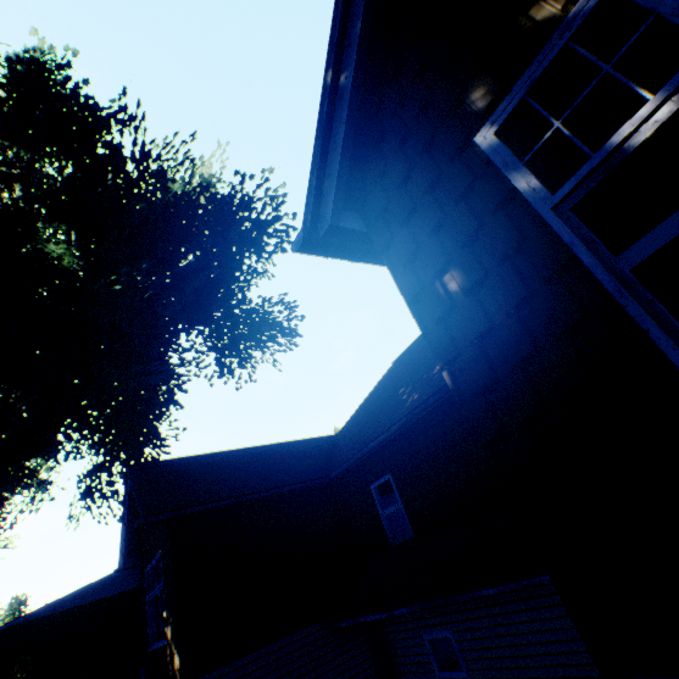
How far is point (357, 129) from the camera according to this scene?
344 centimetres

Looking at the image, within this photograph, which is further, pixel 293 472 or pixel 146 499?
pixel 293 472

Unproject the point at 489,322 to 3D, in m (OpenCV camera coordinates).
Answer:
(0.97, -0.12, 2.51)

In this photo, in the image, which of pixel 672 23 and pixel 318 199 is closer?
pixel 318 199

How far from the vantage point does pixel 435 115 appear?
113 inches

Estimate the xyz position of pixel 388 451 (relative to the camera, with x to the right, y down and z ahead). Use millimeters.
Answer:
(1331, 3013, 10759)

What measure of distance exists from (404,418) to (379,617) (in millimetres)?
4257

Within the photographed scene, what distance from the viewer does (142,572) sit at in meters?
13.2

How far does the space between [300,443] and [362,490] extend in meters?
4.79

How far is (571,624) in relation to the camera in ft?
22.7

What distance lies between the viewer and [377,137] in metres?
3.44

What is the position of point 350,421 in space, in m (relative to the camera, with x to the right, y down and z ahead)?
(0.47, 3.38, 16.57)

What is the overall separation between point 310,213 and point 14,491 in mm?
32151

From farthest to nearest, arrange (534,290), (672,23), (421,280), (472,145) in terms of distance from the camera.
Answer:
(672,23) > (421,280) > (472,145) > (534,290)

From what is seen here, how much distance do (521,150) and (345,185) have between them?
274 centimetres

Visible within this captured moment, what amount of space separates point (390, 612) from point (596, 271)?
892cm

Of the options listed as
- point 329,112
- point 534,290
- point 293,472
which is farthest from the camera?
point 293,472

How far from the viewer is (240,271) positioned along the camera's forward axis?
1837 cm

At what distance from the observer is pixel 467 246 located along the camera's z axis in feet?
8.68

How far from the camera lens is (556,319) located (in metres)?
2.16

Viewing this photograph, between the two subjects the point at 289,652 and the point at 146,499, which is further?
the point at 146,499

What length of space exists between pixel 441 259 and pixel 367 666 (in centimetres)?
1178

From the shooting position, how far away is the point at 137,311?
20034 mm
